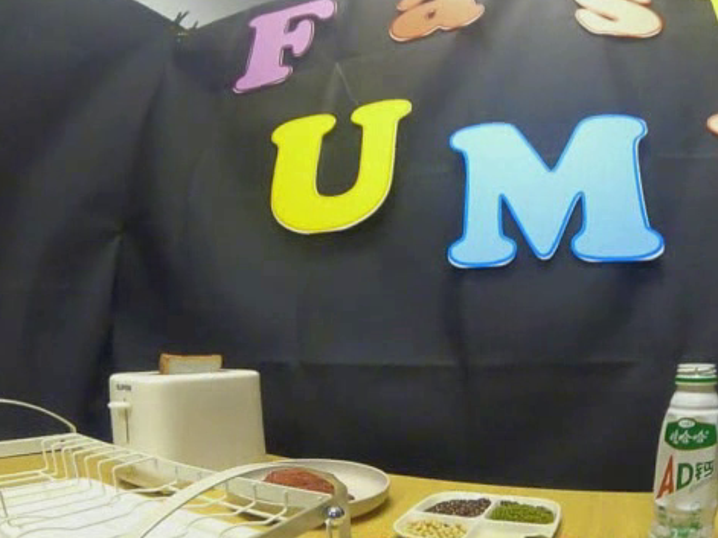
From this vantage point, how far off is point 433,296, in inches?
31.2
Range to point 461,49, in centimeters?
90.6
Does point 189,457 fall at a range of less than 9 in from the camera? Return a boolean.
False
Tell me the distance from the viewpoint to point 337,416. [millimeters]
809
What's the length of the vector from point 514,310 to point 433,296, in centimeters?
13.3
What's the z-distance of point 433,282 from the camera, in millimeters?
799
